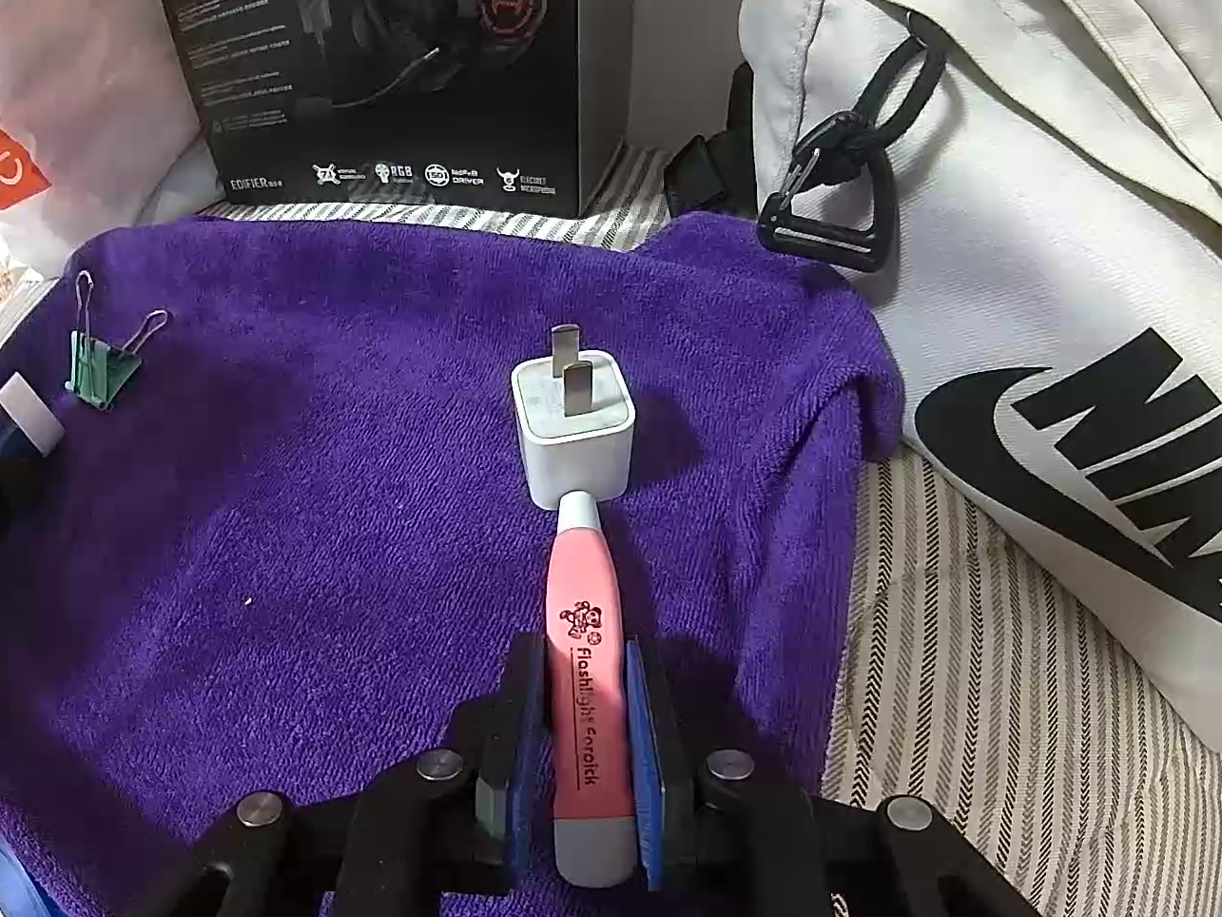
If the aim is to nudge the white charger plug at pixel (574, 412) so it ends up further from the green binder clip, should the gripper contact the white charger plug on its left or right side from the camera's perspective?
left
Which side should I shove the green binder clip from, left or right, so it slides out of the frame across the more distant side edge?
left
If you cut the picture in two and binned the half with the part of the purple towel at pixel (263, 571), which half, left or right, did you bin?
left
